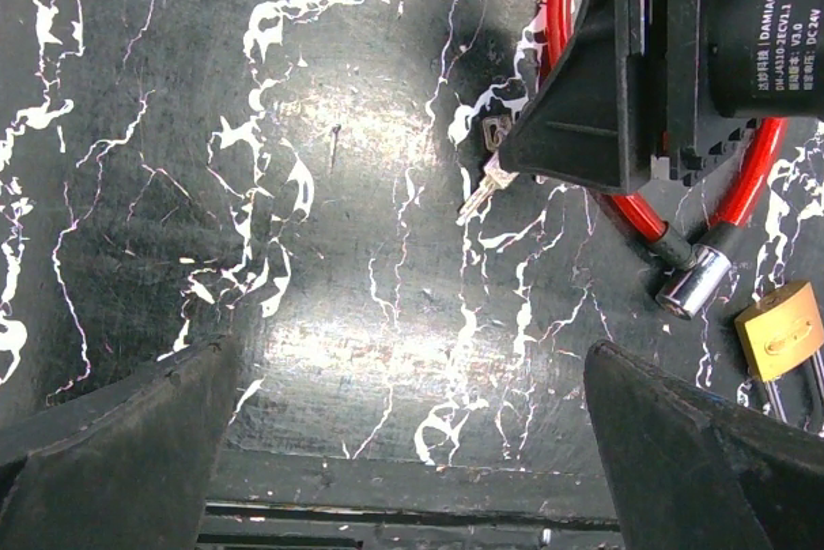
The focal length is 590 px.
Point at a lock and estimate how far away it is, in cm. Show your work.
Pixel: (778, 323)
Endpoints: (764, 295), (799, 364)
Size in the image = √((799 - 764)² + (364 - 295)²) = 77 px
Real size ≈ 5.1 cm
Distance from the camera = focal length × real size / size in the image = 590 × 5.1 / 77 = 39.1 cm
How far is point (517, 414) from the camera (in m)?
0.339
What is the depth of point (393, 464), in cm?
32.4
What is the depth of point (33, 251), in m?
0.260
